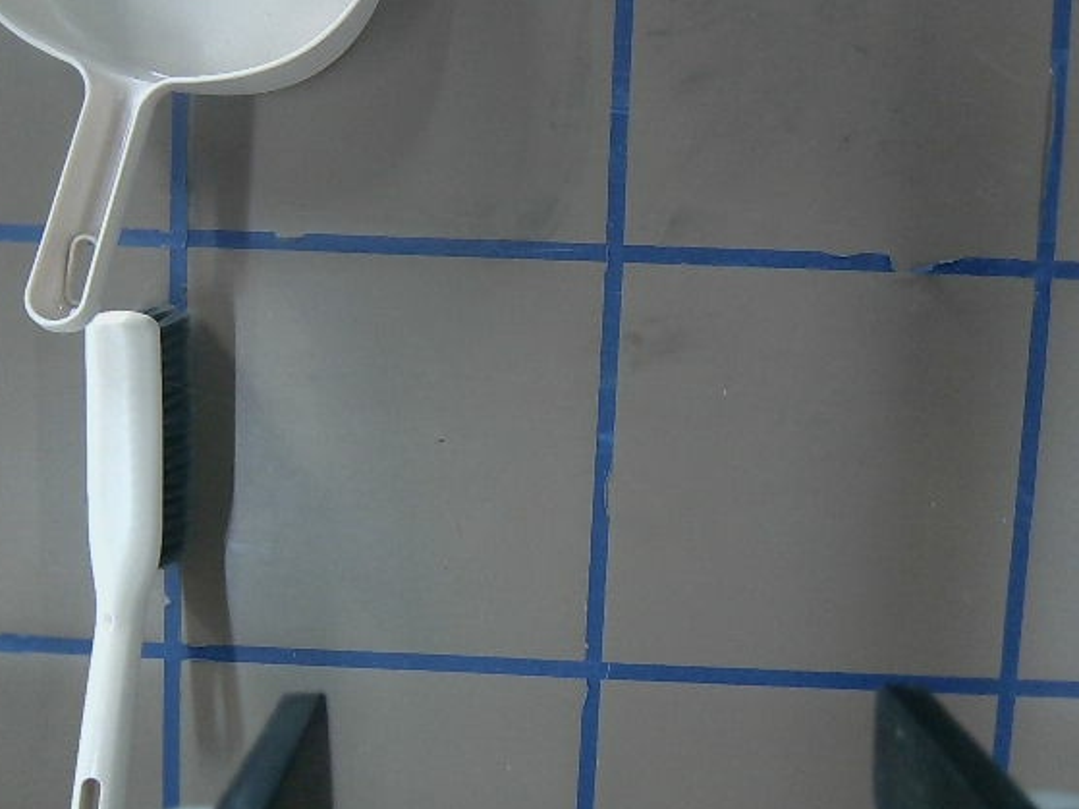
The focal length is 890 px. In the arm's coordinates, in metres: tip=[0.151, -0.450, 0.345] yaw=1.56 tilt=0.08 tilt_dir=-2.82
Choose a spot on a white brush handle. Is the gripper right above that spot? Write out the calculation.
White brush handle: at (122, 340)
Spot straight below the gripper: (571, 476)
Gap right in the picture ≈ -0.224 m
Gap up in the picture ≈ 0.080 m
Picture right, in the arm's axes = (cos(yaw), sin(yaw)) = (cos(1.56), sin(1.56)) = (0.011, 1.000)
Picture up, in the arm's axes = (-sin(yaw), cos(yaw)) = (-1.000, 0.011)
Move = gap right × picture right + gap up × picture up = -0.224 × (0.011, 1.000) + 0.080 × (-1.000, 0.011) = (-0.082, -0.223) m
Target = tip + move = (0.151, -0.450) + (-0.082, -0.223) = (0.069, -0.673) m
Length of the move = √((-0.082)² + (-0.223)²) = 0.238 m
Lined up (within 0.02 m)? 0.238 ≥ 0.02, so no
